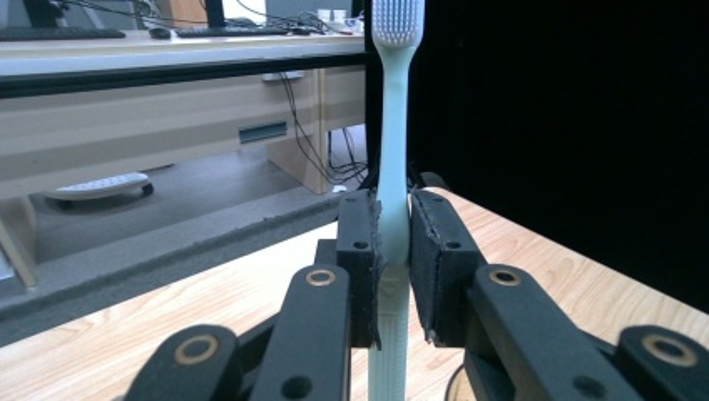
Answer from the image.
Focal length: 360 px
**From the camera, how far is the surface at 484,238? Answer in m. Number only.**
0.486

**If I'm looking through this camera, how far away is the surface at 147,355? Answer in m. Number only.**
0.318

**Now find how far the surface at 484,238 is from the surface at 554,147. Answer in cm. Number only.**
80.7

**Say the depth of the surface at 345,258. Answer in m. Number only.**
0.078

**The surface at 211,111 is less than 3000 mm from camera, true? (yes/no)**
Yes

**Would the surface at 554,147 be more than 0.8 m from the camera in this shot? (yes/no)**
Yes

